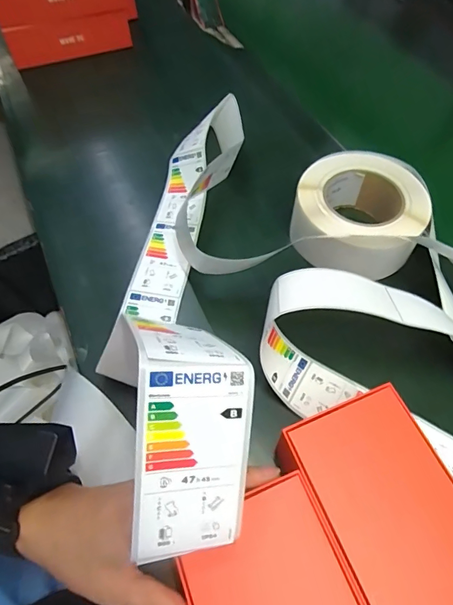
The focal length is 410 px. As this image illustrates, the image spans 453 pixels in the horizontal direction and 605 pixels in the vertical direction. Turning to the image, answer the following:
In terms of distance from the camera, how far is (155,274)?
42.5cm

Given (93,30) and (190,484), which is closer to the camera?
(190,484)

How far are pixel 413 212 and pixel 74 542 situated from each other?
380 mm

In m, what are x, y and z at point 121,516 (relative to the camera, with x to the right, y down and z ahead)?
(-0.062, 0.127, 0.251)

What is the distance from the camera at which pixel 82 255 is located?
436 millimetres

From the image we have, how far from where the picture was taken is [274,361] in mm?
352

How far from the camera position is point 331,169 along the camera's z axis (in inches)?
16.80

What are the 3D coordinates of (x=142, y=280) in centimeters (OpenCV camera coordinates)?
(-8.3, -2.3, 41.7)

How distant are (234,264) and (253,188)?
0.182m

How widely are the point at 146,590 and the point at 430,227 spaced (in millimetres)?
372

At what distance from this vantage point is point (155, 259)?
0.435 metres

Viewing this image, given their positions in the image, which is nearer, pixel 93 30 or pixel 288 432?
pixel 288 432

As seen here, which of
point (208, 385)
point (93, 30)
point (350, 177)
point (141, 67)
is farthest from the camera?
point (141, 67)

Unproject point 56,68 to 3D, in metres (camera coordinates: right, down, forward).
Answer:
(-0.263, -0.364, 0.639)

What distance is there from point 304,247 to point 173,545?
281 mm

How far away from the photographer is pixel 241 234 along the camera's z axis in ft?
1.690

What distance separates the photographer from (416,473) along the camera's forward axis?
11.03 inches

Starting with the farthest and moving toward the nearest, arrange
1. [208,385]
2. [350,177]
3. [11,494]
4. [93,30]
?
[93,30] → [350,177] → [11,494] → [208,385]

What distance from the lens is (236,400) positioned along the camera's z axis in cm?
19.8

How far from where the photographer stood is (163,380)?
7.44 inches

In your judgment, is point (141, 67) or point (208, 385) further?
point (141, 67)

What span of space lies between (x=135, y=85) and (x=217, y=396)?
26.42 inches

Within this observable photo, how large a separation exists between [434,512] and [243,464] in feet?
0.512
